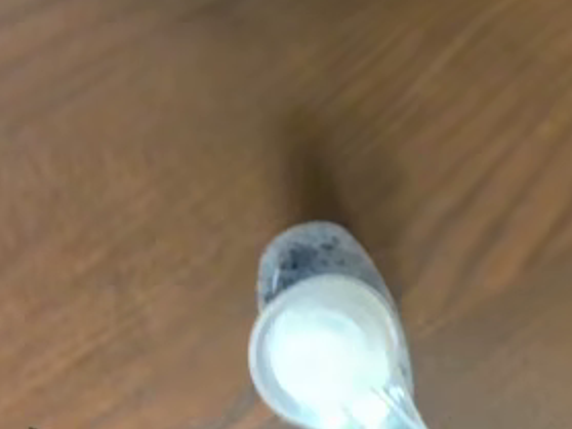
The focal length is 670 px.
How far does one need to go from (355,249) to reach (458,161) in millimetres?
113

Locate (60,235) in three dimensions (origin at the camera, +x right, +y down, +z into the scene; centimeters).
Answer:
(-10.6, 1.1, 34.6)

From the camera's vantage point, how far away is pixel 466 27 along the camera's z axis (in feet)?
1.093

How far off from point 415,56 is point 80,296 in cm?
20.1

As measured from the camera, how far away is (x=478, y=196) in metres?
0.321

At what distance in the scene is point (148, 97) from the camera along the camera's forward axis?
0.349 m

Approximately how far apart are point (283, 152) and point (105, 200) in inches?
3.50

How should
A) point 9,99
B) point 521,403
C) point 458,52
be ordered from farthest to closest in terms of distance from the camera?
1. point 9,99
2. point 458,52
3. point 521,403

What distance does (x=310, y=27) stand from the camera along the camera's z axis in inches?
13.52

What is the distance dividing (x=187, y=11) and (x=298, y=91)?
68 millimetres

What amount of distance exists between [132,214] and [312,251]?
0.460ft

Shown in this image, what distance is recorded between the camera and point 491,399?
0.308m

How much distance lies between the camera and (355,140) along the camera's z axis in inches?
13.12

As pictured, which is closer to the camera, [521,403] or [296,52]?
[521,403]

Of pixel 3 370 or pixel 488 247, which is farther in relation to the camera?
pixel 3 370

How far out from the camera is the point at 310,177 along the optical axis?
334mm

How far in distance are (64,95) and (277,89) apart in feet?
0.340

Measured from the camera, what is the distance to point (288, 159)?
33.6 cm

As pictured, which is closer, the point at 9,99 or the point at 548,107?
the point at 548,107

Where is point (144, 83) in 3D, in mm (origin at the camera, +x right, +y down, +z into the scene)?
(-67, -64, 350)

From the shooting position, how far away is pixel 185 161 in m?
0.343

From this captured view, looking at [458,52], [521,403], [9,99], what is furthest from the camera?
[9,99]

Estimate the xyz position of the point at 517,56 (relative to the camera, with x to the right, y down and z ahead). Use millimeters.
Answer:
(118, -81, 328)
